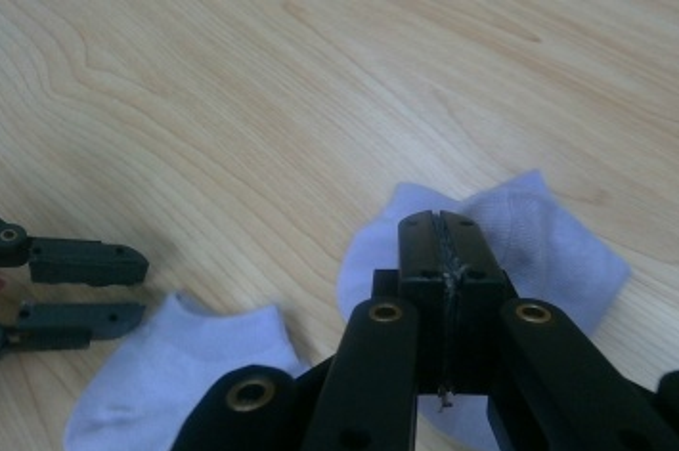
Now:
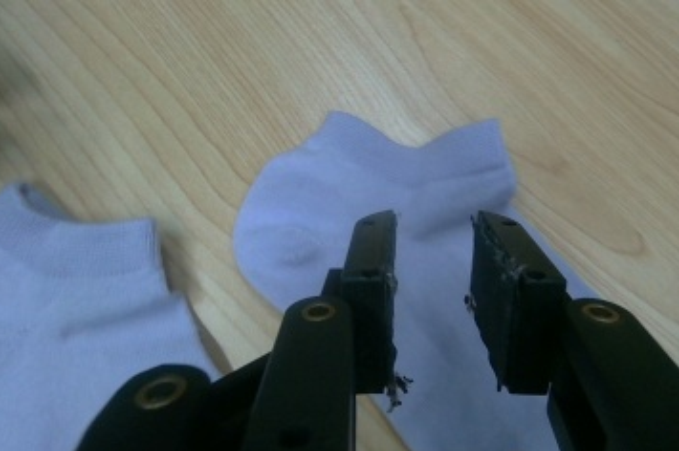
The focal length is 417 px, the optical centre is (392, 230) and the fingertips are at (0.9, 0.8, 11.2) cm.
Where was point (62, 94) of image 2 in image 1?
[189, 218]
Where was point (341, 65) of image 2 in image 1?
[395, 150]
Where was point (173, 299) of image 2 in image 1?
[301, 364]
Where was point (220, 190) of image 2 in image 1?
[319, 270]
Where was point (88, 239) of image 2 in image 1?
[232, 328]
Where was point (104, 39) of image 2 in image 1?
[212, 169]
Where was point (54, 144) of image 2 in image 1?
[191, 257]
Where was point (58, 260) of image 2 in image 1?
[213, 348]
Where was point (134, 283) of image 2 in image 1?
[272, 357]
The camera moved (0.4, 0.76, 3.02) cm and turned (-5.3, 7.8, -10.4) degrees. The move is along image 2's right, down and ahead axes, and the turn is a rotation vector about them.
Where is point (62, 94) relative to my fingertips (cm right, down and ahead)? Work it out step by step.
In image 1: (189, 218)
Lens distortion: small
With the camera's turn undone = (189, 218) rotated by (5.3, -7.8, 10.4) degrees = (121, 131)
Disparity in x = 121 - 62 = 59 px
Pixels from centre = 121 - 392 = -271 px
Depth = (focal length · move right - pixels from centre · move ahead) / disparity = (417 · 0.4 - (-271) · 3.02) / 59 = (166.8 - (-818.42)) / 59 = 985.22 / 59 = 16.7 cm
Right of the camera ≈ -13.4 cm
Down from the camera ≈ -5.5 cm
From the fingertips = (right, down, depth) - fingertips = (-13.4, -5.5, 16.7) - (0.9, 0.8, 11.2) = (-14.3, -6.3, 5.5) cm
Between the fingers? no
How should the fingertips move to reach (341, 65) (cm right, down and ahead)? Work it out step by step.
In image 1: (395, 150)
Lens distortion: small
With the camera's turn undone = (395, 150) rotated by (5.3, -7.8, 10.4) degrees = (356, 105)
Disparity in y = 105 - 65 = 40 px
Pixels from centre = 105 - 230 = -125 px
Depth = (focal length · move down - pixels from centre · move ahead) / disparity = (417 · 0.76 - (-125) · 3.02) / 40 = (316.92 - (-377.5)) / 40 = 694.42 / 40 = 17.4 cm
Right of the camera = (x - centre x) · depth / focal length = (341 - 392) · 17.4 / 417 = -2.1 cm
Down from the camera = (y - centre y) · depth / focal length = (65 - 230) · 17.4 / 417 = -6.9 cm
From the fingertips = (right, down, depth) - fingertips = (-2.1, -6.9, 17.4) - (0.9, 0.8, 11.2) = (-3.0, -7.7, 6.2) cm
Between the fingers? no
